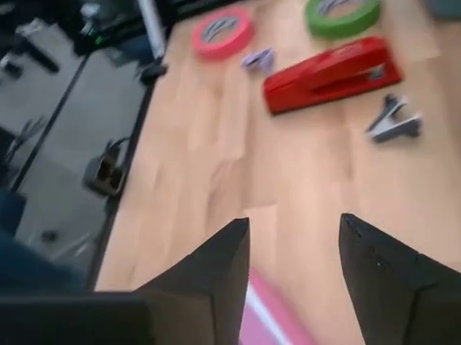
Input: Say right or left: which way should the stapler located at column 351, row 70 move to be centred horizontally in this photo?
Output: left
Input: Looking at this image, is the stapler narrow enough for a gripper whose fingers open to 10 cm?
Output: yes
